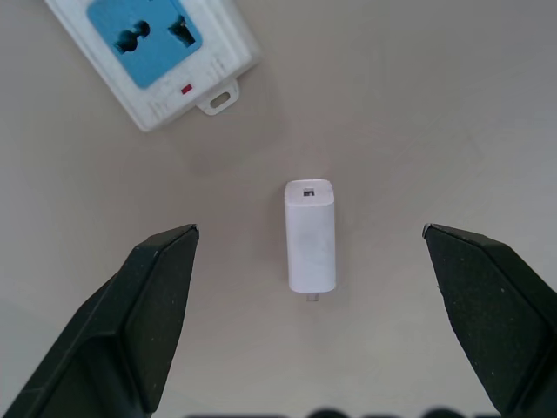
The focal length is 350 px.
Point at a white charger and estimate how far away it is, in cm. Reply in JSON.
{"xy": [308, 198], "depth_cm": 15.0}
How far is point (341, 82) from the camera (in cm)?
15.5
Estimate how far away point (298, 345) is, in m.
0.218
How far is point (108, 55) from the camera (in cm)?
12.5
